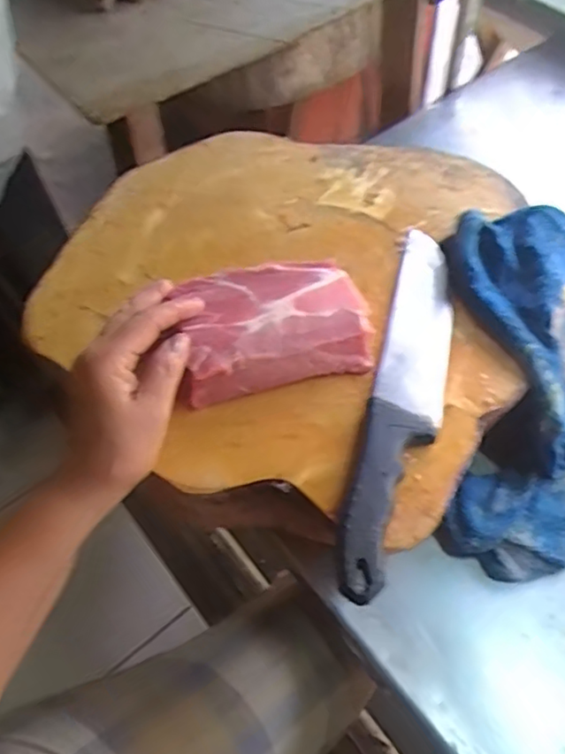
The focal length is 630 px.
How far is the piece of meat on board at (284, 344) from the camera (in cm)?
46.3
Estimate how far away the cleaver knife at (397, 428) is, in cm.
45.3
